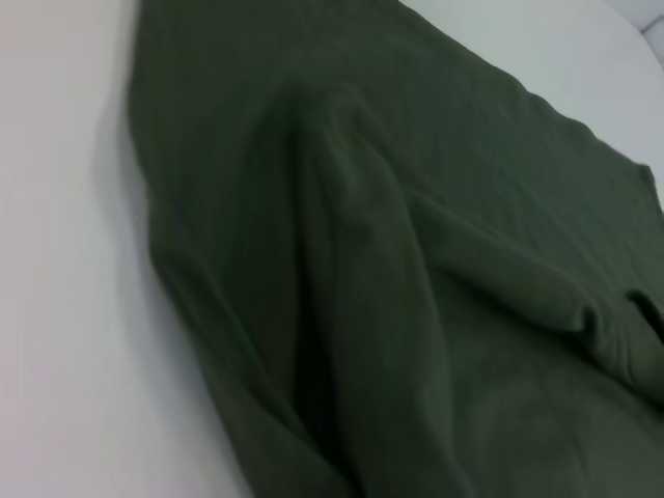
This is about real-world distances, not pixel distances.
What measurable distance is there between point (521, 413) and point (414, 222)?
0.351 feet

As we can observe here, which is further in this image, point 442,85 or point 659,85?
point 659,85

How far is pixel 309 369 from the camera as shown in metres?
0.233

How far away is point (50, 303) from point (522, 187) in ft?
1.088

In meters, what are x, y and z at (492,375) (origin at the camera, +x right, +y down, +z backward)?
(0.083, 0.061, -0.316)

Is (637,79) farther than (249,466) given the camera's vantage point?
Yes

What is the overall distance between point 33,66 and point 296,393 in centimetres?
15.0

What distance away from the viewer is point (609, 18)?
928 millimetres

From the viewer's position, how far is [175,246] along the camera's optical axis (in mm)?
223

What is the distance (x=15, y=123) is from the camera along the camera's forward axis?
0.211 metres

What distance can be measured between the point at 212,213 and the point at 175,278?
37 mm

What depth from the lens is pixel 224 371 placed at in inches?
8.16

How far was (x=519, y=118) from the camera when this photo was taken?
0.497 meters

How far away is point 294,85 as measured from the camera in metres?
0.324

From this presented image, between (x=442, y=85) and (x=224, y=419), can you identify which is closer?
(x=224, y=419)

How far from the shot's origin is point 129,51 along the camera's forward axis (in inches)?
10.38

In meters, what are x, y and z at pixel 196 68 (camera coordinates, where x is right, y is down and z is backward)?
(-0.057, -0.082, -0.283)
